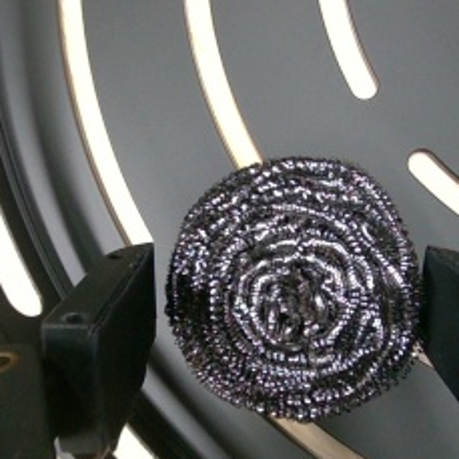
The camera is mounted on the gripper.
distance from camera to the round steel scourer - 78 mm.
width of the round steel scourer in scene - 46 mm.
